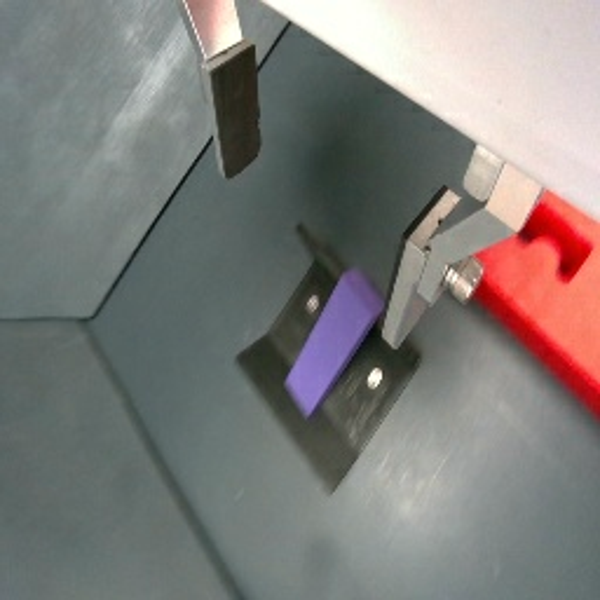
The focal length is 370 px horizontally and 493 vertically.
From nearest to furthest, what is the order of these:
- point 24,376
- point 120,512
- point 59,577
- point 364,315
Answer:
point 364,315, point 59,577, point 120,512, point 24,376

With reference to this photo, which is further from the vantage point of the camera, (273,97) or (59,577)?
(273,97)

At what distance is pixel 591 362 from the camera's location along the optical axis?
239 millimetres

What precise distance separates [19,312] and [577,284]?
52.2 cm

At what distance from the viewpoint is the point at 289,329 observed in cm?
34.8

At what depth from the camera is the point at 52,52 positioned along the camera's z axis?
0.355 m

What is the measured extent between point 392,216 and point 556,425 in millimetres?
183

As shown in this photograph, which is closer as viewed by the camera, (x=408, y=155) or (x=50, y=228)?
(x=408, y=155)

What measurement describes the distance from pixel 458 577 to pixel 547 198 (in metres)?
0.227

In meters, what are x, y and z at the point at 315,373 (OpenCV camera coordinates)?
(0.018, 0.045, 0.299)

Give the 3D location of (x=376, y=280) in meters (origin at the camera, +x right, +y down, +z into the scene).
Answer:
(0.077, -0.014, 0.339)

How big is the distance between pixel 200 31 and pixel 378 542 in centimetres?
30.4

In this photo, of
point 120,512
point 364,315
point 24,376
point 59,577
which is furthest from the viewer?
point 24,376

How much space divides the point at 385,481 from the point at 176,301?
0.825ft

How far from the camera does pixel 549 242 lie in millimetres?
257

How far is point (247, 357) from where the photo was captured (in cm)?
33.0

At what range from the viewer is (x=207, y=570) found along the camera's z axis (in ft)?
1.077

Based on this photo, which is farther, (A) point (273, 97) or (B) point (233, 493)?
(A) point (273, 97)

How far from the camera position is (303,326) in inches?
13.56

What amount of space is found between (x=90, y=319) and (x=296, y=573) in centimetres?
31.4

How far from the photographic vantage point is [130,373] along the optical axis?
0.403 metres

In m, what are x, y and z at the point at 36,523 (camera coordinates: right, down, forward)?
(-0.223, 0.146, 0.315)

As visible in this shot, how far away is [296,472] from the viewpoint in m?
0.334
